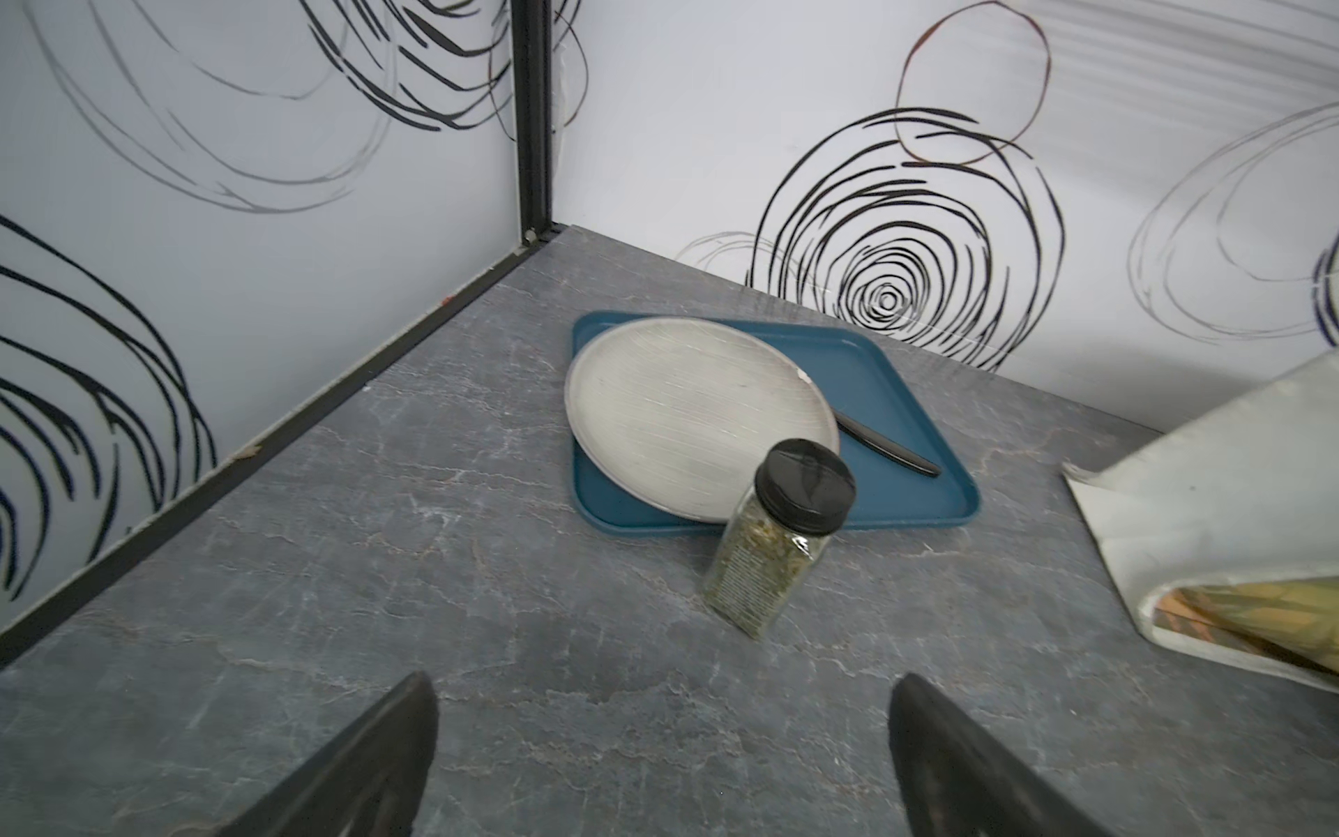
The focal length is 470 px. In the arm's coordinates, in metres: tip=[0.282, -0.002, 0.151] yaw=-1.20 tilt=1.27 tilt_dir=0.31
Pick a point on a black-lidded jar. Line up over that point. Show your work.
Black-lidded jar: at (792, 510)
Going straight down, the gripper lands at: (596, 816)
Offset right in the image ≈ 0.063 m
Offset up in the image ≈ 0.082 m
Image right, in the arm's axes = (cos(yaw), sin(yaw)) = (cos(-1.20), sin(-1.20)) = (0.362, -0.932)
Image up, in the arm's axes = (-sin(yaw), cos(yaw)) = (0.932, 0.362)
Move = offset right × image right + offset up × image up = 0.063 × (0.362, -0.932) + 0.082 × (0.932, 0.362) = (0.099, -0.029) m
Target = tip + move = (0.282, -0.002) + (0.099, -0.029) = (0.381, -0.031) m
Distance to move = √(0.099² + (-0.029)²) = 0.103 m
Already lined up (within 0.02 m)? 0.103 ≥ 0.02, so no
